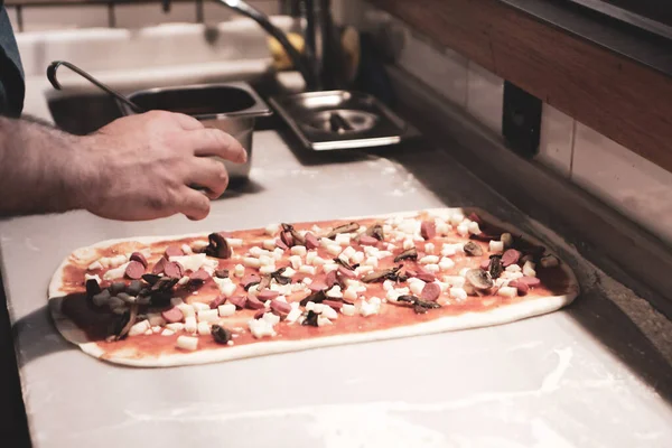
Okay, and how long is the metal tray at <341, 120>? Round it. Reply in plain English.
Roughly 0.2 meters at its longest.
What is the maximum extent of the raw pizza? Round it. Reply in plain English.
0.5 meters end to end.
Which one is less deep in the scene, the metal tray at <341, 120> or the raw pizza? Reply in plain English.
It looks like the raw pizza is nearer.
